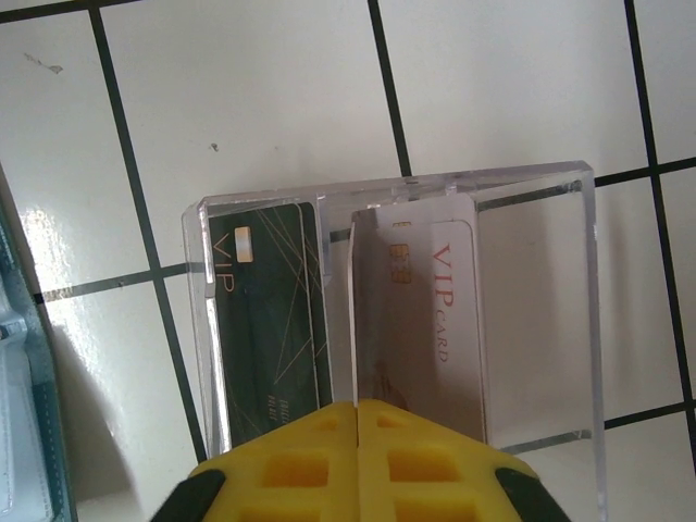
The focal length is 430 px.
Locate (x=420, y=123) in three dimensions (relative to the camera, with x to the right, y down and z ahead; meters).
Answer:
(0.028, -0.054, 0.164)

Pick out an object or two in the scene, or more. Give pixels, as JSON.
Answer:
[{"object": "dark card", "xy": [266, 315]}, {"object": "white card", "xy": [419, 315]}, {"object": "clear tray", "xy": [593, 305]}]

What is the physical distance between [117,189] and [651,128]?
20.9 centimetres

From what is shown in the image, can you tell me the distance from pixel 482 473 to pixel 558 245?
13.3cm

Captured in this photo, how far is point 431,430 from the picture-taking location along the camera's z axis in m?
0.07

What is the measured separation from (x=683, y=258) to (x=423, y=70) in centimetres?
13.1

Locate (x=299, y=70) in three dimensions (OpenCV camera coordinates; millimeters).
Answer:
(-18, -73, 159)

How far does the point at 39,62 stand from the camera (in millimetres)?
153

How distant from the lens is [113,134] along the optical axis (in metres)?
0.16

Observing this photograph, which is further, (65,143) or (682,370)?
(682,370)

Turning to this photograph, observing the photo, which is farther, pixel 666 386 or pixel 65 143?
pixel 666 386

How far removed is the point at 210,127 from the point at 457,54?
0.10 meters

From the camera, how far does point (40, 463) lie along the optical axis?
15.2 cm

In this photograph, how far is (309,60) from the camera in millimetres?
159

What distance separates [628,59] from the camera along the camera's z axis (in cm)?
16.8

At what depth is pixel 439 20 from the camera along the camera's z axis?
6.38 inches

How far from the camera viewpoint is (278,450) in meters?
0.07
